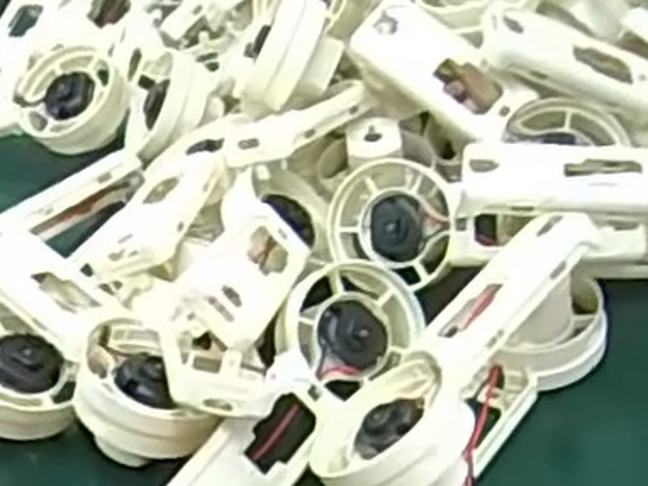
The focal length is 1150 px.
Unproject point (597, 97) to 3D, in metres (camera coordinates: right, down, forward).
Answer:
(0.082, -0.044, 0.347)

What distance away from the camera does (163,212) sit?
0.328 metres

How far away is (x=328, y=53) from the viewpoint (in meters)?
0.364

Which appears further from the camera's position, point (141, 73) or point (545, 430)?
point (141, 73)

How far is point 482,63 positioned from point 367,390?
0.108m

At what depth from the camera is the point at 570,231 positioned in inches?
11.40

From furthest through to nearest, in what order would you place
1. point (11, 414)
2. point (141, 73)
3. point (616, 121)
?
point (141, 73) → point (616, 121) → point (11, 414)

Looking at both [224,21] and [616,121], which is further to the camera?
[224,21]

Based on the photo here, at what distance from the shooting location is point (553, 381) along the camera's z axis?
30.8 centimetres

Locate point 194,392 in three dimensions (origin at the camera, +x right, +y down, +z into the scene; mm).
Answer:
(-30, 34, 265)

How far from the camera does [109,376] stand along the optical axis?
299 millimetres

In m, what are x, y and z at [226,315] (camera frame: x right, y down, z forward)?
(-0.024, 0.018, 0.287)

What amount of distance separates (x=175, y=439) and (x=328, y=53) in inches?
5.38

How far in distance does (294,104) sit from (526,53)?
74 mm

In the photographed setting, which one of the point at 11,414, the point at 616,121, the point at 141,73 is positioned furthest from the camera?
the point at 141,73

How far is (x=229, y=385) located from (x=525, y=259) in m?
0.084

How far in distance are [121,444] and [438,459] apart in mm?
85

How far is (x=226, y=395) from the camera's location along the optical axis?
0.264 m

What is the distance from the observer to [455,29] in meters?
0.360

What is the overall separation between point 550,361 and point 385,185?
0.266 ft

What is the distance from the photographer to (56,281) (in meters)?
0.329

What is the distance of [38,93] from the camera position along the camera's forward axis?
44.1 centimetres

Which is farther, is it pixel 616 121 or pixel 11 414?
pixel 616 121
